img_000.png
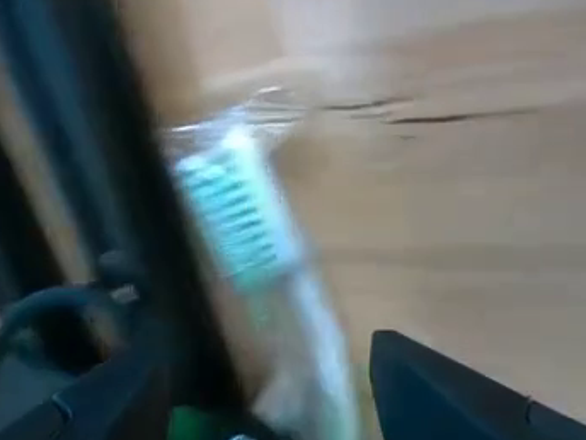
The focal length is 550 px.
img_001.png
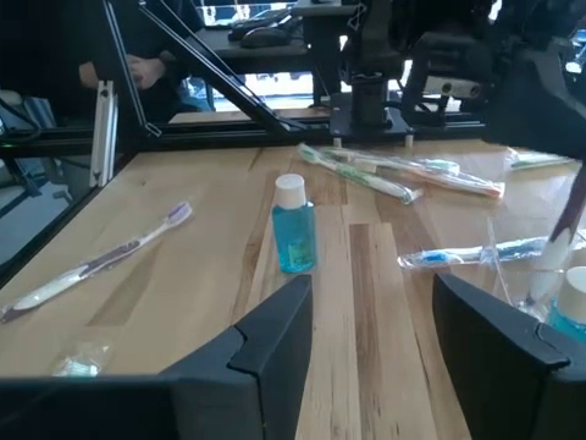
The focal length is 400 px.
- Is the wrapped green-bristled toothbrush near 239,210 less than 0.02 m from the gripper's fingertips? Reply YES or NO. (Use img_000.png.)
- NO.
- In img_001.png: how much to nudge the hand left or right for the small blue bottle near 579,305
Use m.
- 0.105 m right.
